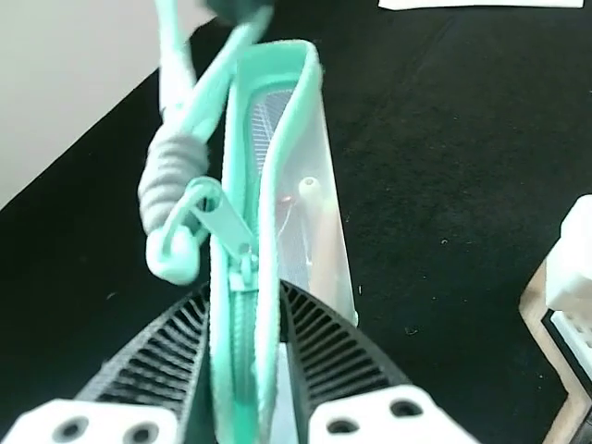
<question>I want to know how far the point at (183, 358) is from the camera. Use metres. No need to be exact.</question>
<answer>0.10 metres.</answer>
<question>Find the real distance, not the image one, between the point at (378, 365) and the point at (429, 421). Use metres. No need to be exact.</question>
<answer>0.02 metres.</answer>
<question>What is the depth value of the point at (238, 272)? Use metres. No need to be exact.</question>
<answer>0.12 metres.</answer>
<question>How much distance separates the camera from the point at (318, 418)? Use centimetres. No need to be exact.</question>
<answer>8 centimetres.</answer>
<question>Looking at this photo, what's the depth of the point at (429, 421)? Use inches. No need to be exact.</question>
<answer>3 inches.</answer>
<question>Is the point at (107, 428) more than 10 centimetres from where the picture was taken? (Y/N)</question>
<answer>N.</answer>
